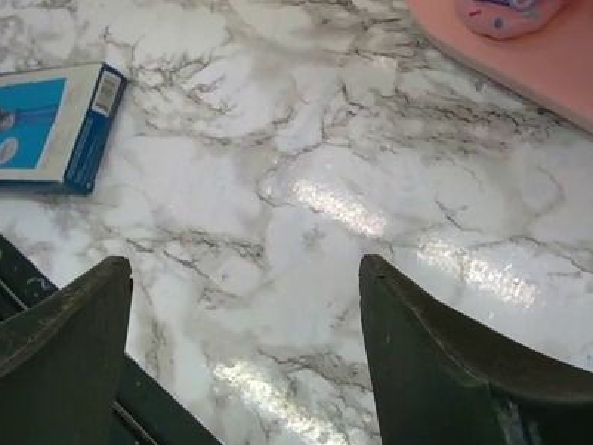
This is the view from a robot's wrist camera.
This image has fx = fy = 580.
Query: I want to know how far point x=145, y=9 is from point x=431, y=433.
(A) 0.960 metres
(B) 1.745 metres
(C) 0.528 metres
Result: (C)
Query: what depth is point x=431, y=433 at
(A) 0.061 metres
(B) 0.086 metres
Result: (B)
Query: I want to know how far point x=107, y=417 is from the camera.
(A) 0.123 metres
(B) 0.032 metres
(C) 0.079 metres
(D) 0.050 metres
Result: (A)
Query: please estimate depth for point x=360, y=169
(A) 0.264 metres
(B) 0.125 metres
(C) 0.383 metres
(D) 0.181 metres
Result: (C)
Query: Is point x=216, y=25 farther from the camera than point x=516, y=323?
(A) Yes
(B) No
Result: (A)
Query: what depth is point x=145, y=9 at
(A) 0.532 metres
(B) 0.932 metres
(C) 1.633 metres
(D) 0.303 metres
Result: (A)
